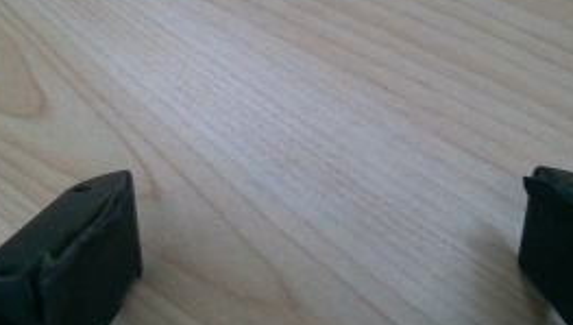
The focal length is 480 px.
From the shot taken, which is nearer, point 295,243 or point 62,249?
point 62,249

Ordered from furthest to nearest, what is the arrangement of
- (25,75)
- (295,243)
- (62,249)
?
1. (25,75)
2. (295,243)
3. (62,249)

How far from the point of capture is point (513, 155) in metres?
0.12

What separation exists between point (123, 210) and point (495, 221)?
84 mm

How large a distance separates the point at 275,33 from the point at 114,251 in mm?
82

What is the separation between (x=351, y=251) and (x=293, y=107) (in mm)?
41

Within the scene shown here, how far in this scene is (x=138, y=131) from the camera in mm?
123

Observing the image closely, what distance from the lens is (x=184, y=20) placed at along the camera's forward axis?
13.9 centimetres

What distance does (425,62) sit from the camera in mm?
132

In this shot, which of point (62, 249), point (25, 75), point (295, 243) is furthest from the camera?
point (25, 75)

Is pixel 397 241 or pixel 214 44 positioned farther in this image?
pixel 214 44

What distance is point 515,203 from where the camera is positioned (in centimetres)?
11.4

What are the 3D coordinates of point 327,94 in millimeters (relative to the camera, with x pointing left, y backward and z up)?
(-11, -128, 18)

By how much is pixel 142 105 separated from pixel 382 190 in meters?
0.07

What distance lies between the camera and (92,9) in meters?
0.14

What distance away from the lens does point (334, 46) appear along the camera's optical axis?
0.14 meters

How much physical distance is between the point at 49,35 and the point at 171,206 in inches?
2.62

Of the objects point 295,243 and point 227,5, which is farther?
point 227,5

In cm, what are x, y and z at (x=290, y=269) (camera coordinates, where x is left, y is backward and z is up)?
(-0.1, -10.7, -2.4)

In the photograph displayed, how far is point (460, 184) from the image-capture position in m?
0.12

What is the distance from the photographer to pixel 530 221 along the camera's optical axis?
3.38 inches

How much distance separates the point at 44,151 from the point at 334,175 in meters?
0.07

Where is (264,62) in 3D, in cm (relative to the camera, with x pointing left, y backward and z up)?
(0.6, -13.2, 2.8)
